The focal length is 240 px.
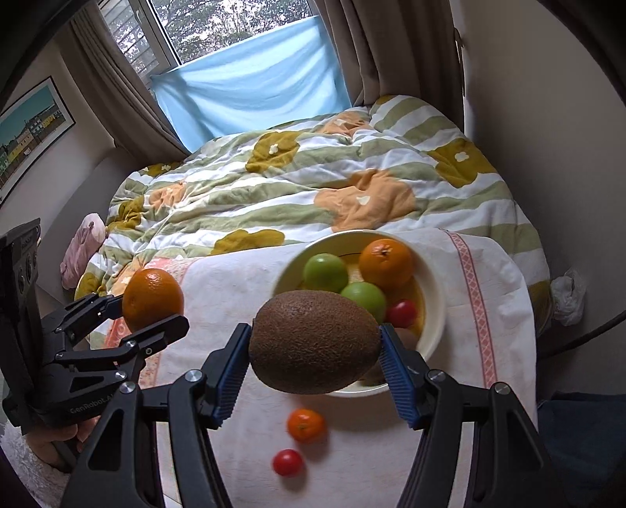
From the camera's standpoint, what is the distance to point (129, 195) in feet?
3.331

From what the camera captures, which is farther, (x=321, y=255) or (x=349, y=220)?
(x=349, y=220)

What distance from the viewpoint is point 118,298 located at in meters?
0.154

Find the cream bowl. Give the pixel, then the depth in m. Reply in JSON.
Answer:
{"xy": [432, 309], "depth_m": 0.228}

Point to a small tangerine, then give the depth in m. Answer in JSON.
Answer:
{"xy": [306, 425], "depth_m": 0.190}

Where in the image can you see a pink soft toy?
(82, 244)

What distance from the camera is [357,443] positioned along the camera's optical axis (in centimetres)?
19.0

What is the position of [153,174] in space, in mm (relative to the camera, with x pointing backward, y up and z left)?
(-1140, 561, 965)

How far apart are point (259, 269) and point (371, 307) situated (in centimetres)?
19.0

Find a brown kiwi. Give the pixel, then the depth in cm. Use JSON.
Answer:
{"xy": [315, 348], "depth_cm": 8.8}

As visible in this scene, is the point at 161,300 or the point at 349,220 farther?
the point at 349,220

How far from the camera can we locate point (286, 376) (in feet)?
0.291

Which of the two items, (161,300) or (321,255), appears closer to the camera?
(161,300)

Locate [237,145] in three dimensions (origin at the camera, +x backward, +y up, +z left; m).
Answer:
(-0.982, 0.570, 0.356)

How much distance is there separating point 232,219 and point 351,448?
73.2cm

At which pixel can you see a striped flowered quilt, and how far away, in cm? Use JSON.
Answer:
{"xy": [297, 184], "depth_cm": 74.4}

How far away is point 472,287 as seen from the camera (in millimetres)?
243

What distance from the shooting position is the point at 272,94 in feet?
3.629

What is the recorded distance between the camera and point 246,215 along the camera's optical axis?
72.5cm

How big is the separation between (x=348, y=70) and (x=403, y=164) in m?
0.659

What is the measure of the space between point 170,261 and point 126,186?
1.046m

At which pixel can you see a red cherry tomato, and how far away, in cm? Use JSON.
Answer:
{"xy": [288, 462], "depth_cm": 17.5}

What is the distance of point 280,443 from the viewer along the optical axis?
0.678ft
